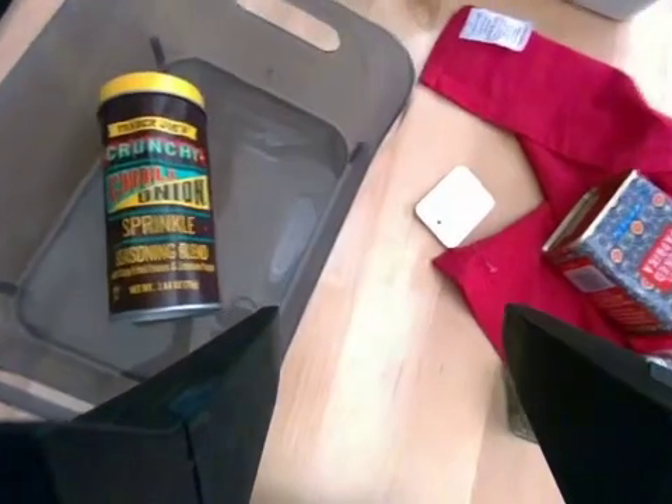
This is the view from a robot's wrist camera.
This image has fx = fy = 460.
The nearer to the camera, of the yellow-labelled jar near (x=156, y=196) and the spot at pixel (x=62, y=133), is the yellow-labelled jar near (x=156, y=196).
The range from the camera to the spot at pixel (x=205, y=478) is 6.5cm.
A string stretched from the yellow-labelled jar near (x=156, y=196) to the spot at pixel (x=494, y=412) would measure 21.9cm.
From the viewpoint of this photo, the spot at pixel (x=486, y=277) is 27.0cm away.
